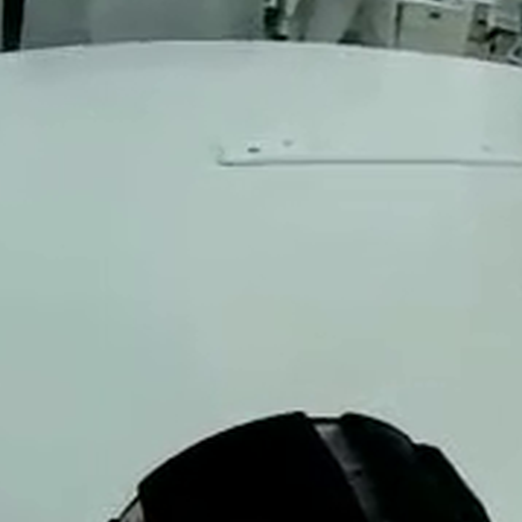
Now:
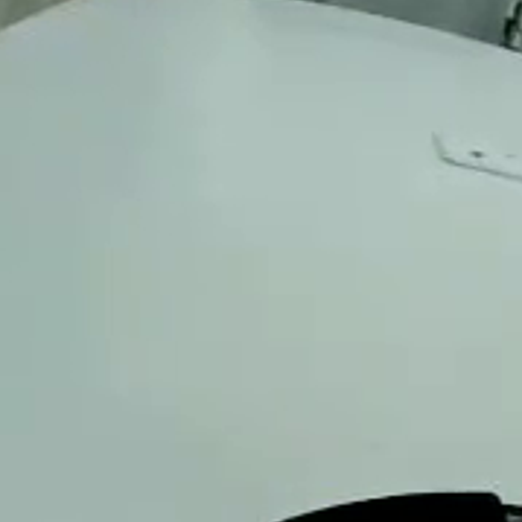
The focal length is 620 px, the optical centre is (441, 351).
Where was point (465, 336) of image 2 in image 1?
[282, 319]
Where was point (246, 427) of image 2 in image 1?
[110, 455]
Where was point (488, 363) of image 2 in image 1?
[308, 336]
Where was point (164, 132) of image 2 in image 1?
out of view
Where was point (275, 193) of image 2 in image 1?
[80, 240]
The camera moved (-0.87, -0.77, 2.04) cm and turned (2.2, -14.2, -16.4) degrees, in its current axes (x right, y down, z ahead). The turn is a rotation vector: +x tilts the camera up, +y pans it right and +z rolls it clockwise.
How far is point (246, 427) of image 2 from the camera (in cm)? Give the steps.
In image 1: (110, 455)
Lens distortion: too large to triangulate
Depth ≈ 19.5 cm
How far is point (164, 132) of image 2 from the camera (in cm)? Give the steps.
In image 1: out of view, so can't triangulate
Depth ≈ 34.9 cm
